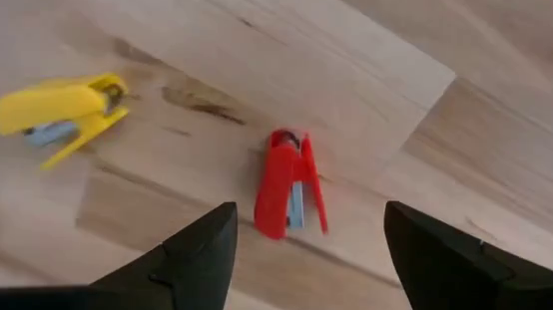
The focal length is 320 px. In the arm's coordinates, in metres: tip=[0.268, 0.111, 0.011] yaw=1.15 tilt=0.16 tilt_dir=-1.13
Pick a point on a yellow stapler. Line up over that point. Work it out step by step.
Yellow stapler: pixel (55, 114)
Where the gripper would land: (318, 183)
Error right in the image ≈ -0.091 m
Error up in the image ≈ 0.029 m
Image right, in the arm's axes = (cos(yaw), sin(yaw)) = (cos(1.15), sin(1.15)) = (0.408, 0.913)
Image up, in the arm's axes = (-sin(yaw), cos(yaw)) = (-0.913, 0.408)
Move = error right × image right + error up × image up = -0.091 × (0.408, 0.913) + 0.029 × (-0.913, 0.408) = (-0.064, -0.071) m
New position = tip + move = (0.268, 0.111) + (-0.064, -0.071) = (0.204, 0.040) m
Length of the move = √((-0.064)² + (-0.071)²) = 0.096 m
Lined up before the move (within 0.02 m)? 0.096 ≥ 0.02, so no
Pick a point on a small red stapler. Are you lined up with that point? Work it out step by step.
Small red stapler: pixel (289, 182)
Where the gripper would land: (318, 183)
Error right in the image ≈ -0.011 m
Error up in the image ≈ 0.004 m
Image right, in the arm's axes = (cos(yaw), sin(yaw)) = (cos(1.15), sin(1.15)) = (0.408, 0.913)
Image up, in the arm's axes = (-sin(yaw), cos(yaw)) = (-0.913, 0.408)
Move = error right × image right + error up × image up = -0.011 × (0.408, 0.913) + 0.004 × (-0.913, 0.408) = (-0.008, -0.008) m
New position = tip + move = (0.268, 0.111) + (-0.008, -0.008) = (0.260, 0.103) m
Length of the move = √((-0.008)² + (-0.008)²) = 0.011 m
Lined up (within 0.02 m)? 0.011 < 0.02, so yes
